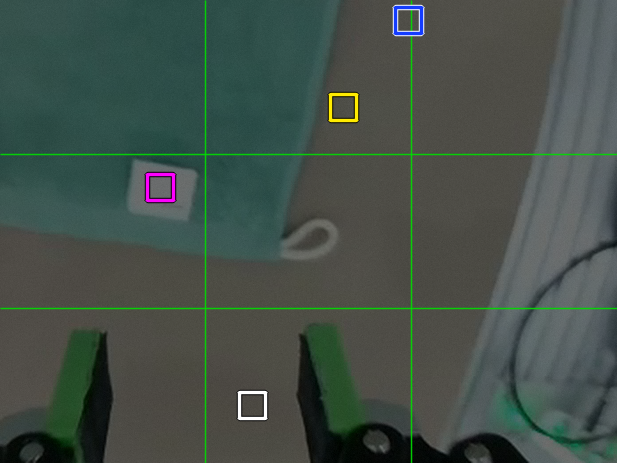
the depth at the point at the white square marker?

I'd say 366 mm.

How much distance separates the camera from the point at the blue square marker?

Around 339 mm.

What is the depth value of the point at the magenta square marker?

Roughly 322 mm.

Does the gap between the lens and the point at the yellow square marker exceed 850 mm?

No.

